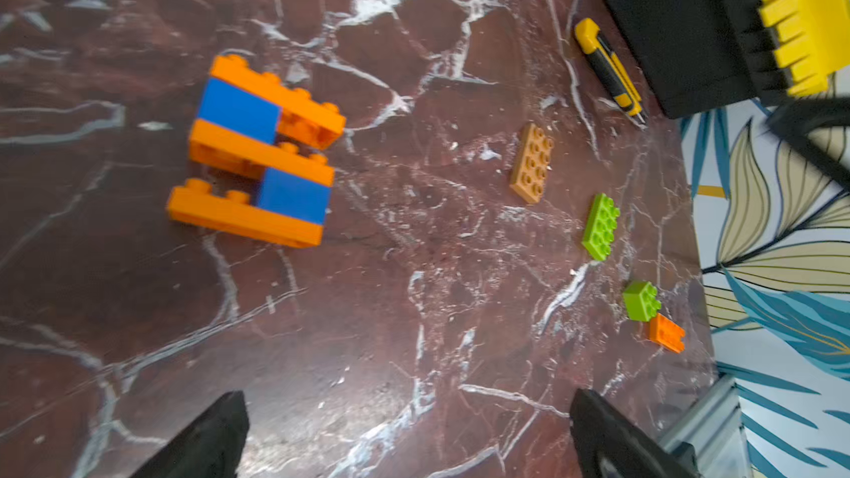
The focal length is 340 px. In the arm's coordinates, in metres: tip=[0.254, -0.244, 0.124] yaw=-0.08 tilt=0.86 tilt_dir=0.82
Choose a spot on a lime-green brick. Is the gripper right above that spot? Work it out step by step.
Lime-green brick: at (601, 224)
Where the gripper would land: (290, 343)
Error right in the picture: about 0.310 m
Error up in the picture: about 0.082 m
Picture right, in the arm's axes = (cos(yaw), sin(yaw)) = (cos(-0.08), sin(-0.08)) = (0.997, -0.080)
Picture up, in the arm's axes = (-sin(yaw), cos(yaw)) = (0.080, 0.997)
Move = error right * picture right + error up * picture up = 0.310 * (0.997, -0.080) + 0.082 * (0.080, 0.997) = (0.316, 0.057) m
New position = tip + move = (0.254, -0.244) + (0.316, 0.057) = (0.570, -0.187) m
Distance to move = sqrt(0.316^2 + 0.057^2) = 0.321 m
Lined up (within 0.02 m)? 0.321 >= 0.02, so no
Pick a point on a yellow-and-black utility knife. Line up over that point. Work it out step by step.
Yellow-and-black utility knife: at (591, 38)
Where the gripper would land: (290, 343)
Error right in the picture: about 0.313 m
Error up in the picture: about 0.282 m
Picture right, in the arm's axes = (cos(yaw), sin(yaw)) = (cos(-0.08), sin(-0.08)) = (0.997, -0.080)
Picture up, in the arm's axes = (-sin(yaw), cos(yaw)) = (0.080, 0.997)
Move = error right * picture right + error up * picture up = 0.313 * (0.997, -0.080) + 0.282 * (0.080, 0.997) = (0.335, 0.256) m
New position = tip + move = (0.254, -0.244) + (0.335, 0.256) = (0.589, 0.012) m
Distance to move = sqrt(0.335^2 + 0.256^2) = 0.422 m
Lined up already (within 0.02 m)? 0.422 >= 0.02, so no
